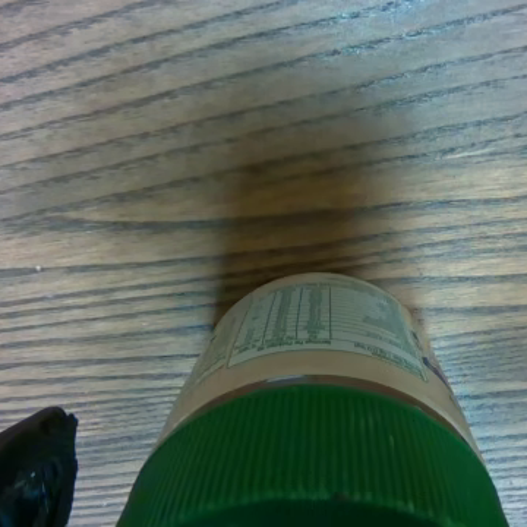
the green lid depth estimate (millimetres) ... 65
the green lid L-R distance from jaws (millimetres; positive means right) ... -2
